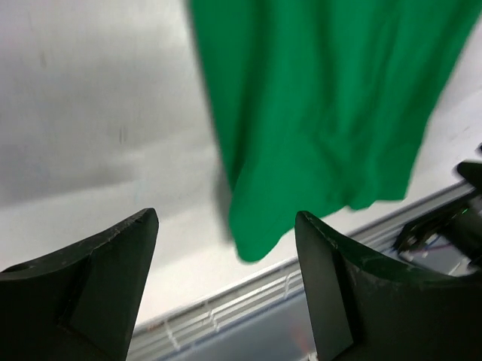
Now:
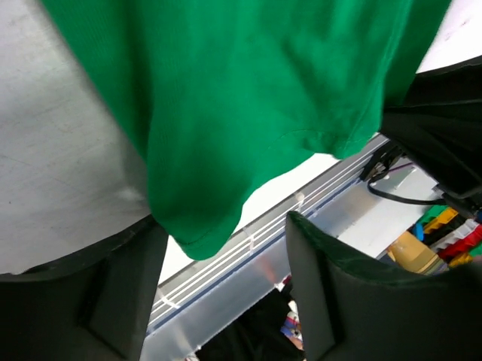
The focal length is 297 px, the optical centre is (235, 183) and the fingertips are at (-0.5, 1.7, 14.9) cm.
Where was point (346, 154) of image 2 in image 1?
[358, 207]
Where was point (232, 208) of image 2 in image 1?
[274, 228]
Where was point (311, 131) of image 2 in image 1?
[332, 189]
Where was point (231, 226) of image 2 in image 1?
[272, 241]
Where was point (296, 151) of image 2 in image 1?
[322, 202]
